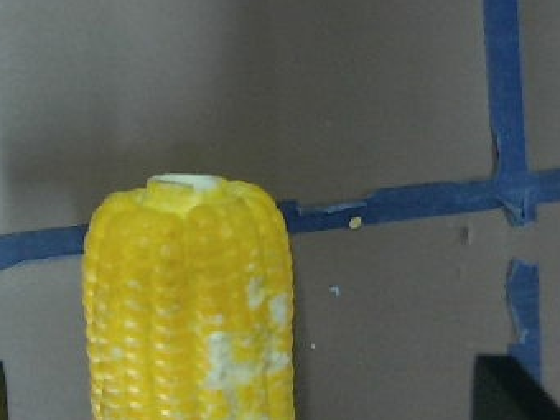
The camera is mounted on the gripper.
Measured at the fingertips, my distance to the corn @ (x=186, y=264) is 1.0 inches.
